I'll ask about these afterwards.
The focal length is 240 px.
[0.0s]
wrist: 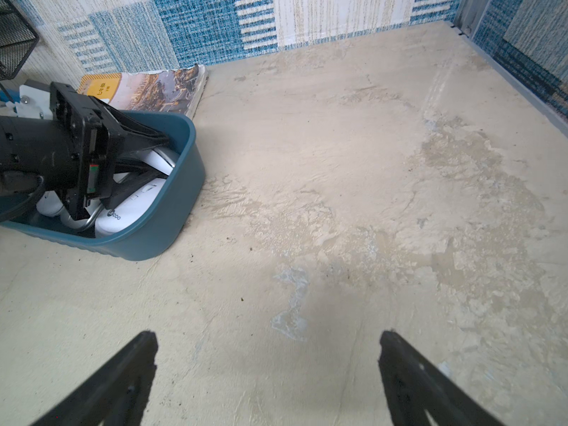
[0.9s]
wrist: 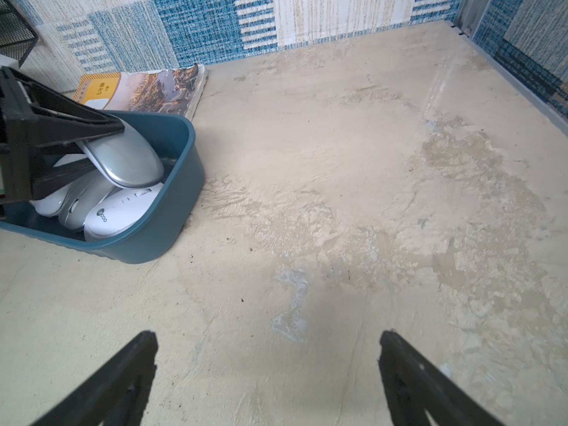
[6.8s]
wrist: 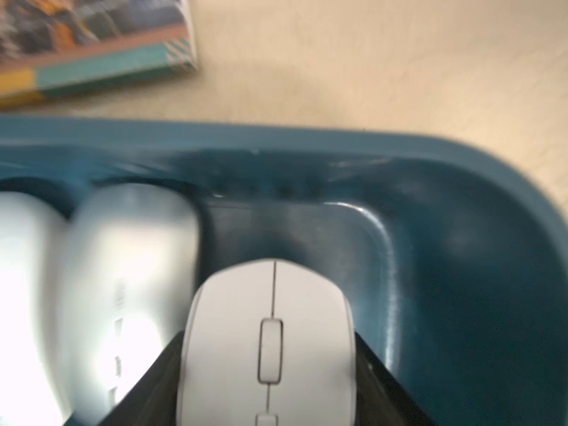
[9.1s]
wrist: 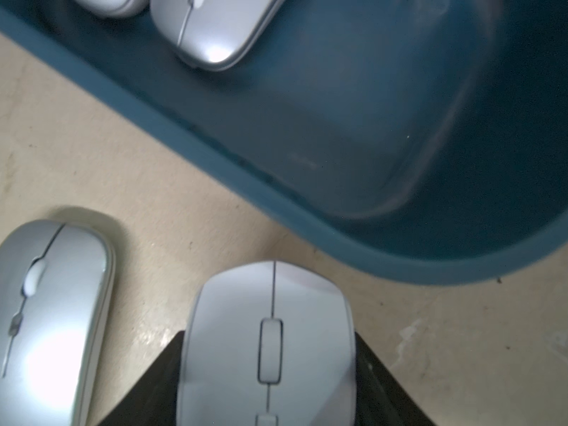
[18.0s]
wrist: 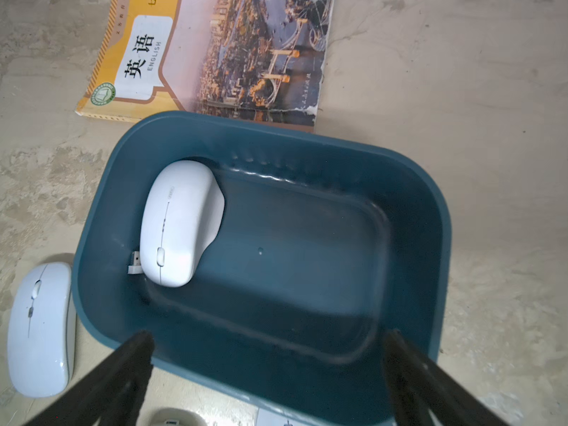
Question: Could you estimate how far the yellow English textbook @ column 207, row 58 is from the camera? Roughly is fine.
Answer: Approximately 25 cm

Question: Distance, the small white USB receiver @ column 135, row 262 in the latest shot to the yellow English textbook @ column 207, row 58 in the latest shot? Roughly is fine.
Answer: Approximately 21 cm

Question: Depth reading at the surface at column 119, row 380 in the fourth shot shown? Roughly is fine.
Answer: Approximately 12 cm

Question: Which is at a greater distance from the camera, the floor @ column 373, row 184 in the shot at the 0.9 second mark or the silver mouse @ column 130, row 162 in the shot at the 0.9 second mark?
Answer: The floor

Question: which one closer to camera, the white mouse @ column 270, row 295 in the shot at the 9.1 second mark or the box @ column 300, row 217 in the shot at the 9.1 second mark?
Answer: The box

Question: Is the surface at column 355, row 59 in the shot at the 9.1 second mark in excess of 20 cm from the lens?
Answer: No

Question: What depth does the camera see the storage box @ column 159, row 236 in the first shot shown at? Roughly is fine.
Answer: Approximately 23 cm

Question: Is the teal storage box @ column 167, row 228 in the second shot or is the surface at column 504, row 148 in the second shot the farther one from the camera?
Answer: The surface at column 504, row 148 in the second shot

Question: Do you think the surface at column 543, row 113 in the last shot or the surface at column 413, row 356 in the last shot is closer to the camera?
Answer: The surface at column 413, row 356 in the last shot

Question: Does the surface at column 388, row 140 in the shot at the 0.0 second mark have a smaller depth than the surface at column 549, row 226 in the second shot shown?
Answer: No

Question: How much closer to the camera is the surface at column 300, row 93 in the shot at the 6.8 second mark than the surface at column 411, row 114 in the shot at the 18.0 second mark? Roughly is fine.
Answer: 12 cm

